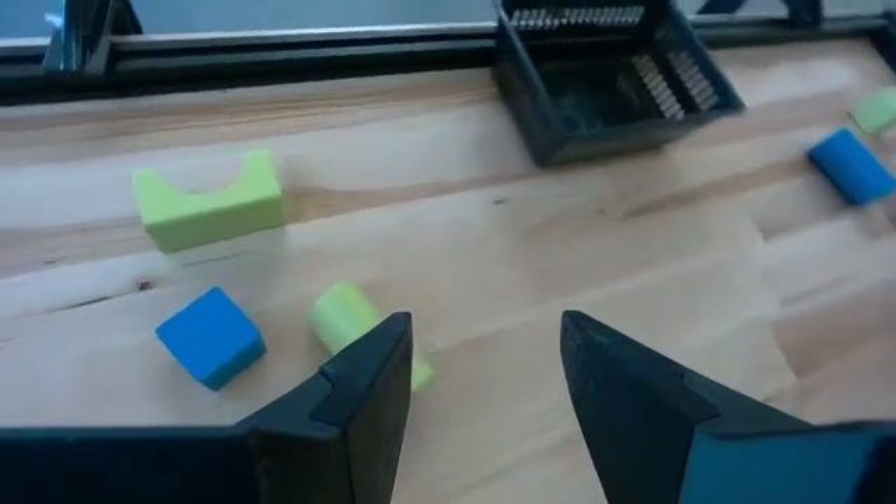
The side-to-side move that centers the gripper on the blue cube is 111 millimetres to the left.
The side-to-side move that centers the gripper on the lime green cylinder @ [350, 321] is 57 millimetres to the left.
The side-to-side move that centers the gripper on the blue cylinder @ [850, 165] is 323 millimetres to the right.
The side-to-side move that centers the gripper on the black bin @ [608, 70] is 115 millimetres to the right.
The side-to-side move that centers the gripper on the notched lime green block is 122 millimetres to the left.
The gripper's remaining advance to be level with the black bin is 297 millimetres.
The vertical component of the black bin's offset from the gripper axis, in the wrist image, is 72 millimetres up.
The fingertips would come level with the blue cube after a forward move of 68 millimetres.
